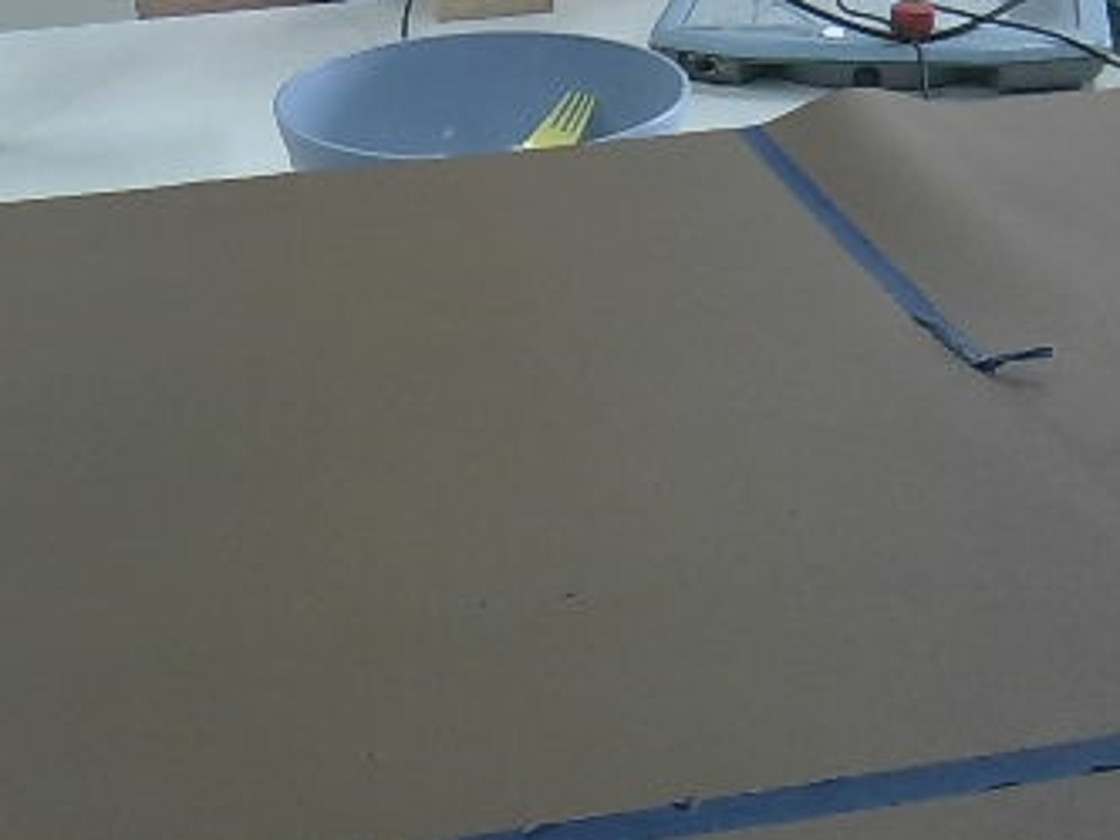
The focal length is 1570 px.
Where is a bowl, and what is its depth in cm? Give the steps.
Location: (463, 89)
Edges: (274, 111), (684, 74)
Size in the image = sqrt((684 - 274)^2 + (111 - 74)^2) = 412 px
True size: about 19.6 cm
Depth = focal length * true size / size in the image = 1570 * 19.6 / 412 = 74.7 cm
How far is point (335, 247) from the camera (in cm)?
57.6
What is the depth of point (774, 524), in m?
0.411
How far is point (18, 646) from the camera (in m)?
0.381
